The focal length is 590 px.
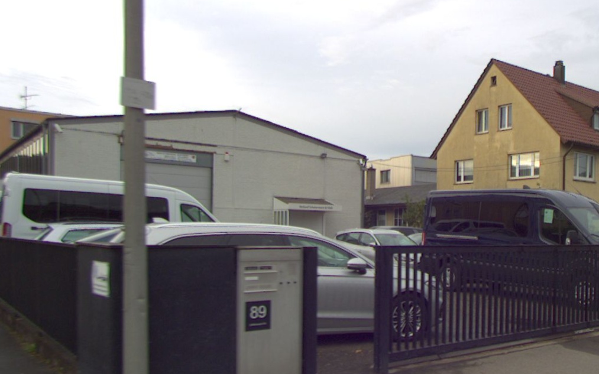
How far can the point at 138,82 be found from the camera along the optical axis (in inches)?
177

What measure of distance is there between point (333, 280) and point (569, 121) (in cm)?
2742

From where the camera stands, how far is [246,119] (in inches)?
1119

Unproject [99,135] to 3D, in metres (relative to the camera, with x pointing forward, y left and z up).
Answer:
(25.03, 7.85, 1.92)

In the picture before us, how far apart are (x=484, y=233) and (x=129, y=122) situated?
1721 centimetres

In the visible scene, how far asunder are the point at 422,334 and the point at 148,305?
14.9ft

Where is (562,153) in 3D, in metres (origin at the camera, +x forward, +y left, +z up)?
(28.93, -13.46, 1.70)

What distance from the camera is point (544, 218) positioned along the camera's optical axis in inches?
469

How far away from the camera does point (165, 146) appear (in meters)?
26.4

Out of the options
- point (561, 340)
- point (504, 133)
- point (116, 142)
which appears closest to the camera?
point (561, 340)

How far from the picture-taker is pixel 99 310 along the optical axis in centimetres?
481

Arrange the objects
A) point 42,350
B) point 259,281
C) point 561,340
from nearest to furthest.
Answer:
1. point 259,281
2. point 42,350
3. point 561,340

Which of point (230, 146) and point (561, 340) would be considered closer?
point (561, 340)

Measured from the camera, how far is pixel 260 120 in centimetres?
2879

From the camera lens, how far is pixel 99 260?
486 cm

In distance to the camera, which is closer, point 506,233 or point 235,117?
point 506,233

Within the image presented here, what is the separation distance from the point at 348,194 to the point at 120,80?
2715 cm

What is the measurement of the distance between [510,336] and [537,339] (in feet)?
2.30

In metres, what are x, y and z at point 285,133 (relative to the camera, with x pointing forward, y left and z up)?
(29.47, 0.58, 2.49)

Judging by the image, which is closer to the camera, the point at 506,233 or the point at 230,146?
the point at 506,233

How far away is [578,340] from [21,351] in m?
7.05

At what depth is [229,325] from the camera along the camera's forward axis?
4918 millimetres

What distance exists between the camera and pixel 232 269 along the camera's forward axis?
5.01m
